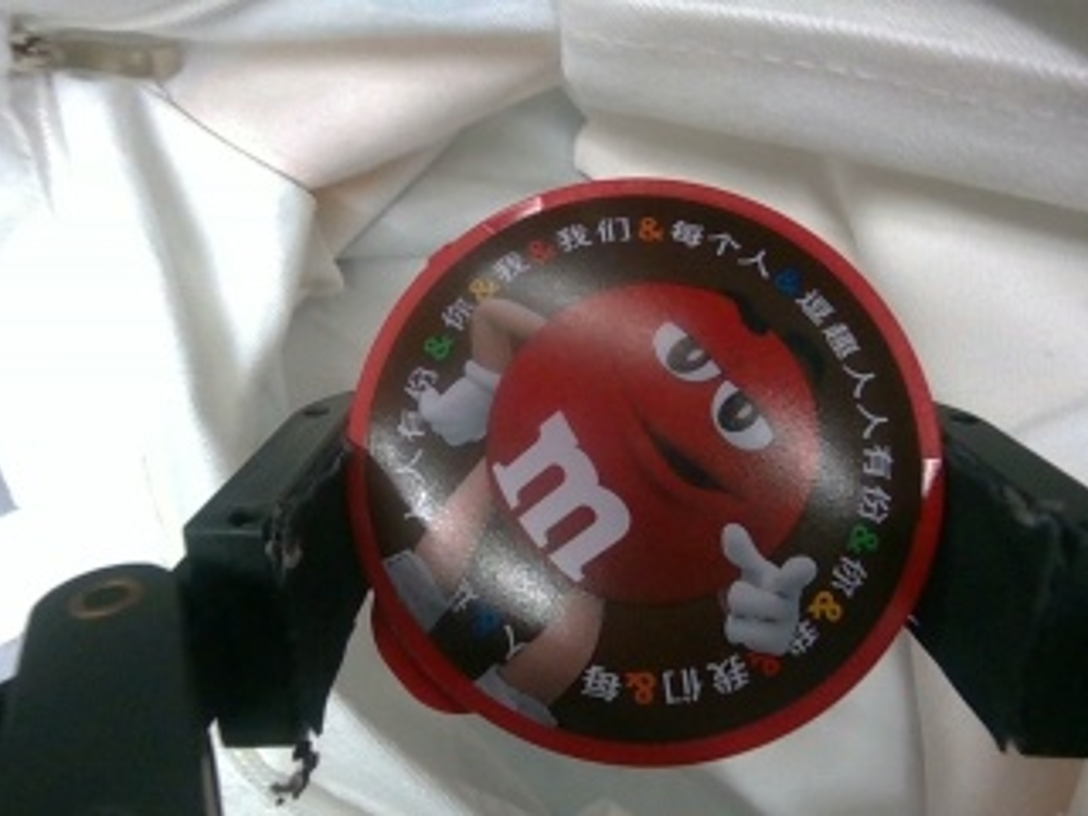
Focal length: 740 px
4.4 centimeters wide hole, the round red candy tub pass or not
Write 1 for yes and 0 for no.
0
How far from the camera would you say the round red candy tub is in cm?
8.4
